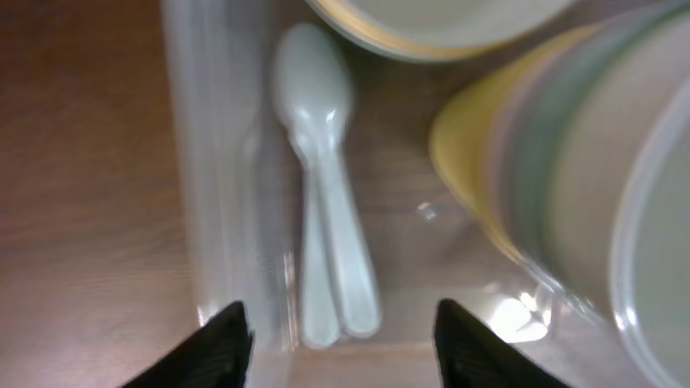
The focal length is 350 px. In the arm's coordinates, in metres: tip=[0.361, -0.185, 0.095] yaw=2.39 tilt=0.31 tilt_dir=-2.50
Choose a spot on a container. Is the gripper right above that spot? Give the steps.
Container: pixel (437, 259)
Where the gripper would land: (335, 227)
Error right in the image ≈ 0.060 m
Error up in the image ≈ -0.019 m
Image right, in the arm's axes = (cos(yaw), sin(yaw)) = (cos(2.39), sin(2.39)) = (-0.731, 0.683)
Image up, in the arm's axes = (-sin(yaw), cos(yaw)) = (-0.683, -0.731)
Move = error right × image right + error up × image up = 0.060 × (-0.731, 0.683) + (-0.019) × (-0.683, -0.731) = (-0.031, 0.055) m
Target = tip + move = (0.361, -0.185) + (-0.031, 0.055) = (0.330, -0.130) m
Distance to move = √((-0.031)² + 0.055²) = 0.063 m
Lined up (within 0.02 m)? 0.063 ≥ 0.02, so no
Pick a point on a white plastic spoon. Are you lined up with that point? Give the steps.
White plastic spoon: pixel (313, 77)
Where the gripper would land: (335, 227)
Error right in the image ≈ -0.011 m
Error up in the image ≈ 0.080 m
Image right, in the arm's axes = (cos(yaw), sin(yaw)) = (cos(2.39), sin(2.39)) = (-0.731, 0.683)
Image up, in the arm's axes = (-sin(yaw), cos(yaw)) = (-0.683, -0.731)
Move = error right × image right + error up × image up = -0.011 × (-0.731, 0.683) + 0.080 × (-0.683, -0.731) = (-0.047, -0.066) m
Target = tip + move = (0.361, -0.185) + (-0.047, -0.066) = (0.314, -0.251) m
Distance to move = √((-0.047)² + (-0.066)²) = 0.081 m
Lined up (within 0.02 m)? 0.081 ≥ 0.02, so no
